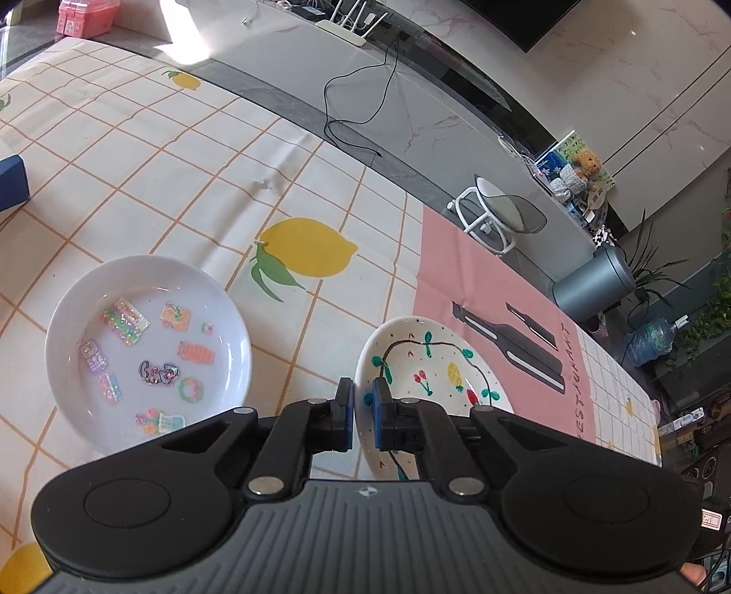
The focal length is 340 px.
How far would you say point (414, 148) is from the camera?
1.231 metres

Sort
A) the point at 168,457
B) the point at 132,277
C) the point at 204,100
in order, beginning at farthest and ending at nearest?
the point at 204,100 → the point at 132,277 → the point at 168,457

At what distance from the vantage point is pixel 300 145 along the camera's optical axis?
27.3 cm

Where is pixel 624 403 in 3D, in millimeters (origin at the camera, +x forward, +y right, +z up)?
(430, 431, -164)

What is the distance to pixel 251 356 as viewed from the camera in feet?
0.480

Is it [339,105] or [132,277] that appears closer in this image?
[132,277]

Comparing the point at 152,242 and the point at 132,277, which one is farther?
the point at 152,242

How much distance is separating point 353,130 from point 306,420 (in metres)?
1.331

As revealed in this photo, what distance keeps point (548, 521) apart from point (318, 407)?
7.4cm

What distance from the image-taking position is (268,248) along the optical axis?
201mm

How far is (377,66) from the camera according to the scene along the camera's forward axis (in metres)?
1.000

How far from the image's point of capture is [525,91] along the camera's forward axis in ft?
3.743

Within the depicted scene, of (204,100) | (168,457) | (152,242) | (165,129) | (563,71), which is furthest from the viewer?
(563,71)

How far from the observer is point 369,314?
0.219 meters

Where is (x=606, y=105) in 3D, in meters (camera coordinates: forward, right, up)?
(1.052, 1.088, 0.906)

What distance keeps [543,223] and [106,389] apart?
1226 mm

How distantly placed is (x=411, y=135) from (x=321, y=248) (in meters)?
1.164

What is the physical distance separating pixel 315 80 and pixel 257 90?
221mm

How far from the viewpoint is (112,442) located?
4.09 inches

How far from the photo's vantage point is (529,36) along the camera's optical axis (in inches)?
34.53

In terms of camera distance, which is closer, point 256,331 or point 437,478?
point 437,478

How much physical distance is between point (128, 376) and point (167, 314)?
37 millimetres

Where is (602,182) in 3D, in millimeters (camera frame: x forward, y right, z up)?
(1310, 1173, 606)
